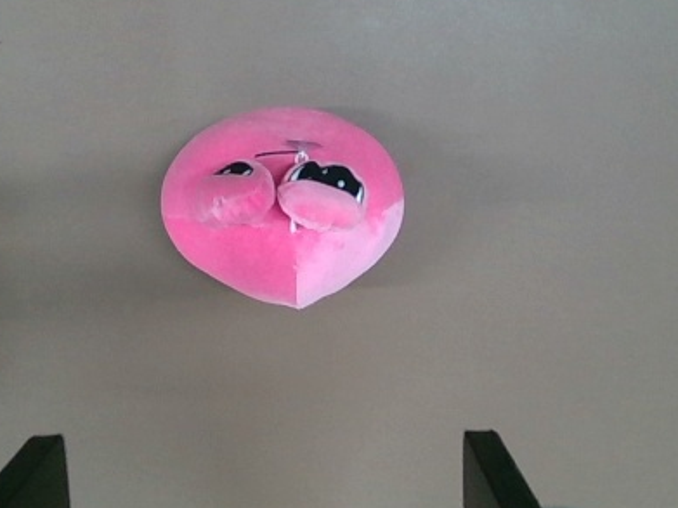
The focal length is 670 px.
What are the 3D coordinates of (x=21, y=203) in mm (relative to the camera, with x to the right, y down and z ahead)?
(-289, -46, 596)

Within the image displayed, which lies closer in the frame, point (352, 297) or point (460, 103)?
point (460, 103)

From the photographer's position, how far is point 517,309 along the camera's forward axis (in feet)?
2.052

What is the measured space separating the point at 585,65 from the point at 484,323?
244 millimetres

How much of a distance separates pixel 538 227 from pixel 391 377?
193mm

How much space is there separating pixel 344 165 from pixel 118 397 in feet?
1.153

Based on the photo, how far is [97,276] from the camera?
2.019 ft

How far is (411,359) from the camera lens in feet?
2.095

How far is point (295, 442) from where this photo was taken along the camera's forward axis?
26.08 inches

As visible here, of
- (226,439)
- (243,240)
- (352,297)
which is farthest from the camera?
(226,439)

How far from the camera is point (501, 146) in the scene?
1.915 feet

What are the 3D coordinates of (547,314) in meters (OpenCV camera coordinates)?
(0.189, 0.054, 0.627)

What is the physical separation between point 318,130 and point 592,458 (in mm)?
424

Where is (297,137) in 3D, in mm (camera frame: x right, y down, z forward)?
(-30, -84, 477)

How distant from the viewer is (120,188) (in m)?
0.592

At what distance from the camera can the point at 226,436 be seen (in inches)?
26.02

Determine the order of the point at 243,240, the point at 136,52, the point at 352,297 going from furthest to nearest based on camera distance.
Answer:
the point at 352,297 > the point at 136,52 > the point at 243,240

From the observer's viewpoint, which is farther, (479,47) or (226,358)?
(226,358)

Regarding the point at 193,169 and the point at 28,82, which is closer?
the point at 193,169

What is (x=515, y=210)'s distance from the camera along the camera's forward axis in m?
0.599

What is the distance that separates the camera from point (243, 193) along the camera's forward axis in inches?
16.13

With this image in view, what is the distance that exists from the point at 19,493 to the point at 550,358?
57.4 centimetres

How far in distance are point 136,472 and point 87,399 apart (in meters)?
0.089
